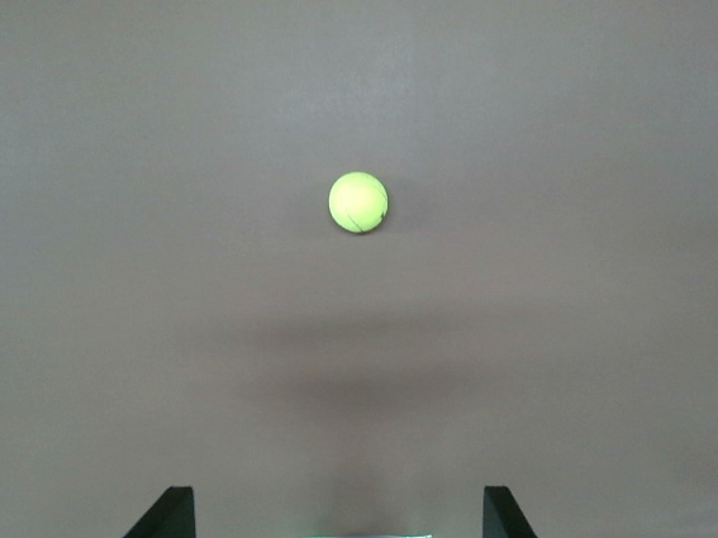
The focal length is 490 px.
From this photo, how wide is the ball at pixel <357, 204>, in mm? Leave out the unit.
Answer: 66
